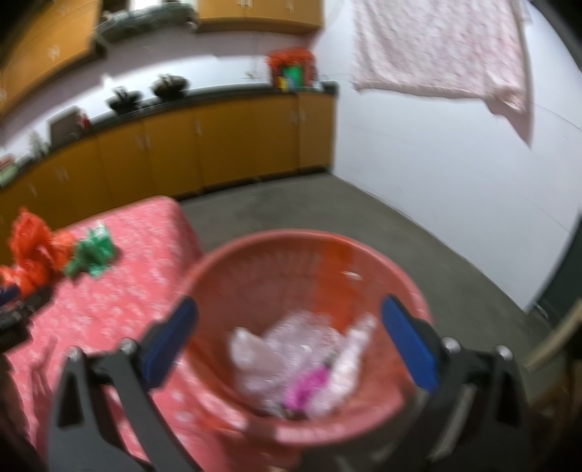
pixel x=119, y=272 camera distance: 9.9 inches
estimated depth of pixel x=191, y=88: 61.1 inches
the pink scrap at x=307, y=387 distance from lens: 10.1 inches
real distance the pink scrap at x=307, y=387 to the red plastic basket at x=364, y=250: 8.1 inches
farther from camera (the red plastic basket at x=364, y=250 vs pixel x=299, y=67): Pixel x=299, y=67
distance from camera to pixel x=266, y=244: 12.7 inches
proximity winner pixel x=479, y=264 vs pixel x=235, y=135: Pixel x=479, y=264
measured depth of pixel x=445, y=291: 32.3 inches
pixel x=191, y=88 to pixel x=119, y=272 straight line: 79.1 inches
